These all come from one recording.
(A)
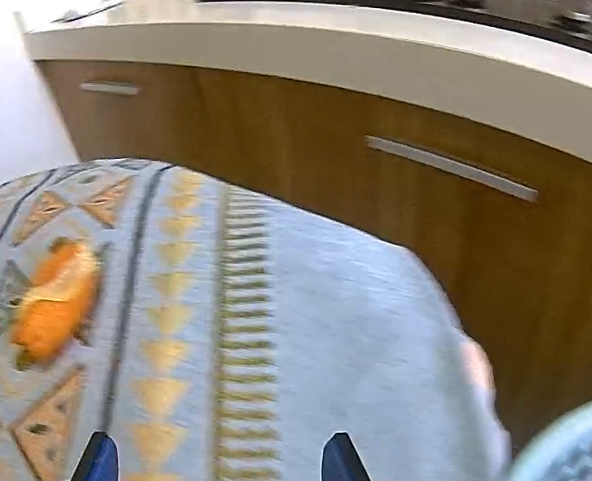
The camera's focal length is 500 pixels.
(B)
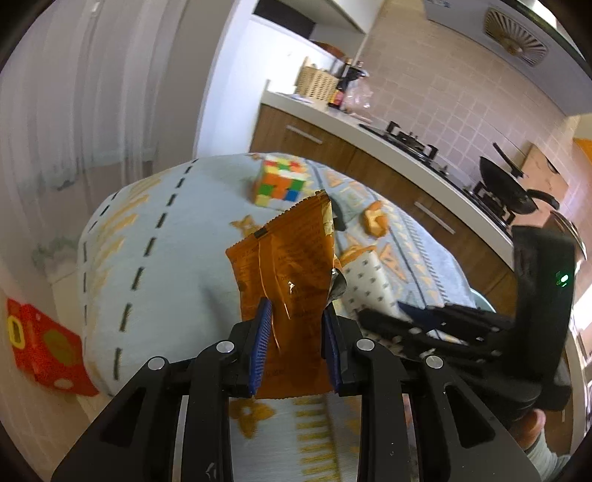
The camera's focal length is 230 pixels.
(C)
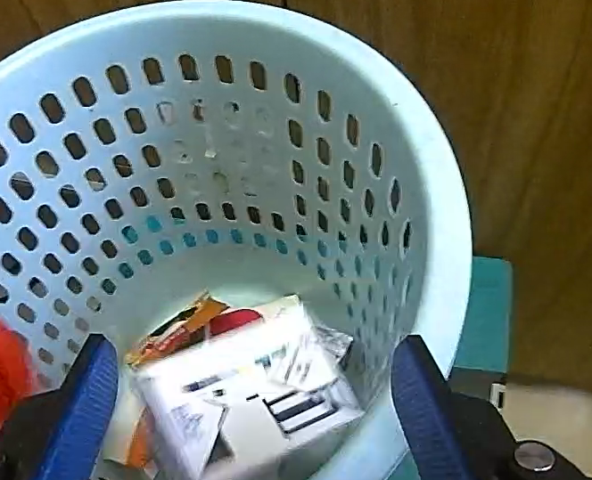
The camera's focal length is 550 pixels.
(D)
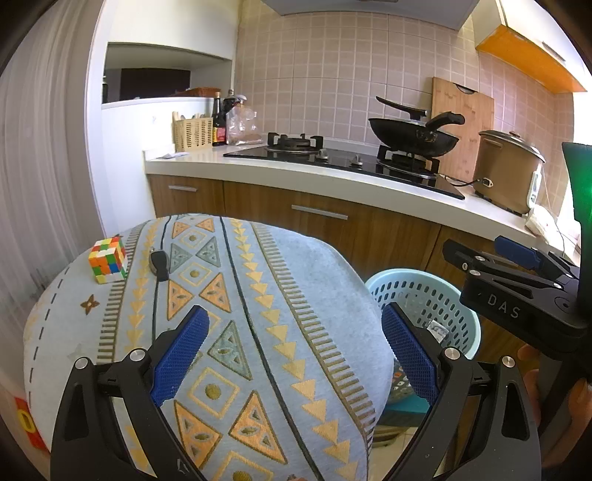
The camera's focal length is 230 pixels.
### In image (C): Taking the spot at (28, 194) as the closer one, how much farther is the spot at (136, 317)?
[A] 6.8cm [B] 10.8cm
B

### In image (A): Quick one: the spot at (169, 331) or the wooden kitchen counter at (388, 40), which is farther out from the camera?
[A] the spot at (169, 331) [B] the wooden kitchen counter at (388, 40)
B

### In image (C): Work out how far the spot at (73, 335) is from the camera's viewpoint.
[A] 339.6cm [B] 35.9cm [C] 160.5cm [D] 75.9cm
B

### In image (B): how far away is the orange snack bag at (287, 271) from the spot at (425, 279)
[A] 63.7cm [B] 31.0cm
B

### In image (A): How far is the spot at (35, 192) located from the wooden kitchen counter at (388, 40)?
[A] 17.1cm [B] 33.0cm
B

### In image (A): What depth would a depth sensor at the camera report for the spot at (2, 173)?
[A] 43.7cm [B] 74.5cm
B

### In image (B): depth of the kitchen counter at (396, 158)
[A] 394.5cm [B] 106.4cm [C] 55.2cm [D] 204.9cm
C

